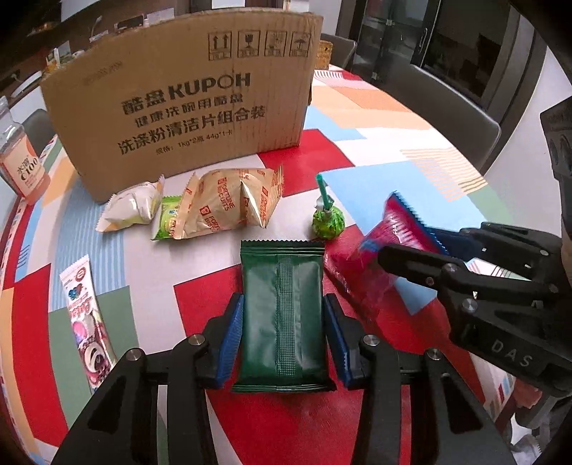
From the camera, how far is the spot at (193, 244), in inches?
Roughly 6.2 in.
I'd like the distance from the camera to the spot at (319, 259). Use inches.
Depth: 5.2 in.
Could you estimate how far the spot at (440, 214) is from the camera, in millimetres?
The depth is 204 mm.
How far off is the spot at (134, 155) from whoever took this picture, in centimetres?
14.9 cm, roughly.
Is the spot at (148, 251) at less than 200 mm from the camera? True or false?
true
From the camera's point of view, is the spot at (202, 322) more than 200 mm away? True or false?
false
